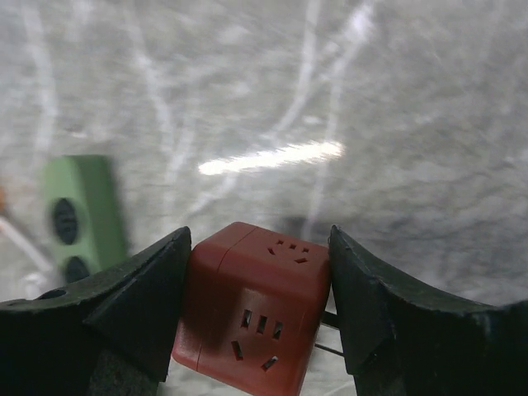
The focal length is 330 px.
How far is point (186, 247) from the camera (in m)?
0.139
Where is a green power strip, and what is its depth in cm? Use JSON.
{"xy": [83, 212], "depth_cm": 23.4}
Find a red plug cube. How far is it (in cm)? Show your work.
Location: (257, 282)
Opposite edges: (184, 289), (317, 329)
Span in the image = √((317 - 184)² + (329 - 289)²) = 139 px
Real span ≈ 5.5 cm
Depth = focal length × real span / span in the image = 330 × 5.5 / 139 = 13.1 cm
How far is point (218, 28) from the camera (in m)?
0.204
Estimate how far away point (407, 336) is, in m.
0.061
